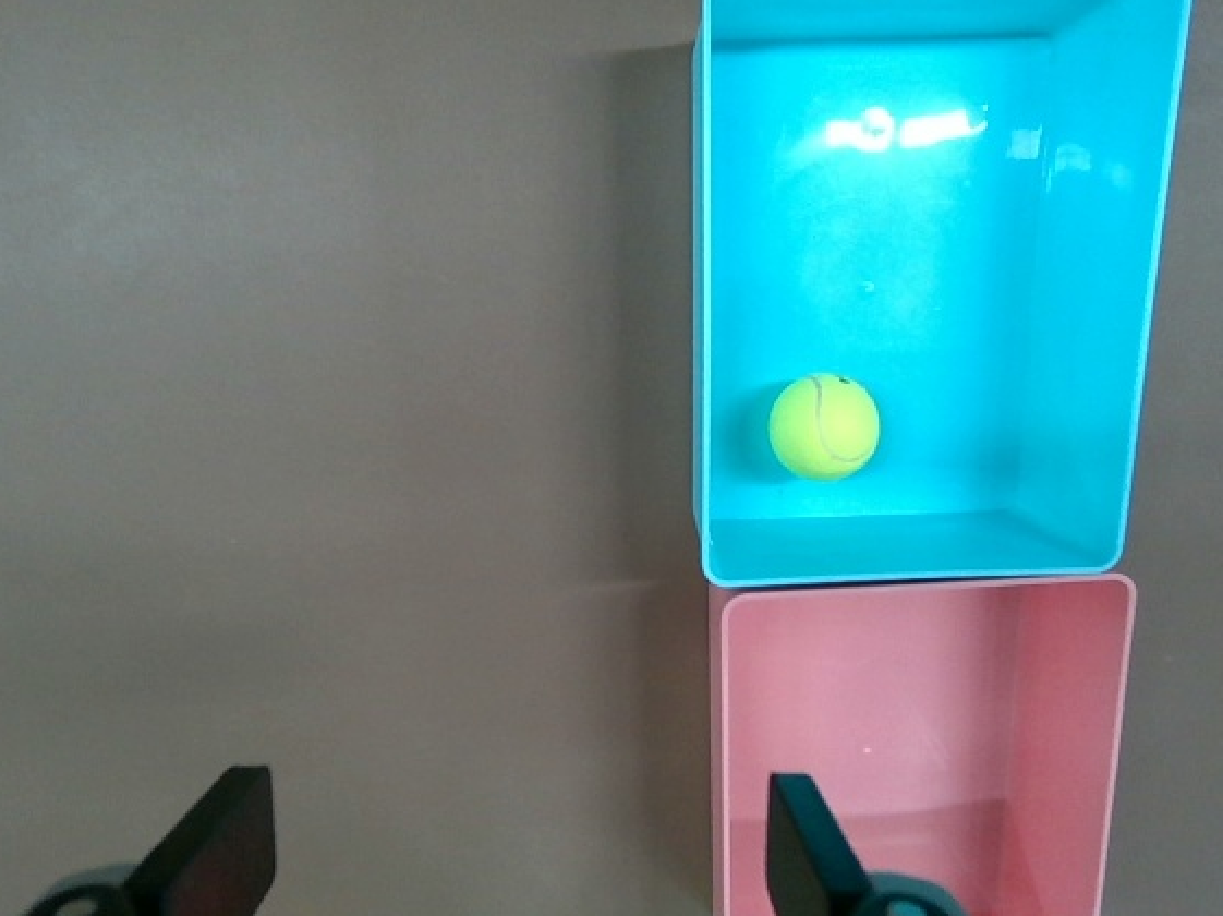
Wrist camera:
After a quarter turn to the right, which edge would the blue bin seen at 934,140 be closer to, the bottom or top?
bottom
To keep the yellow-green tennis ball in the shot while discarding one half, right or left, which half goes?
left
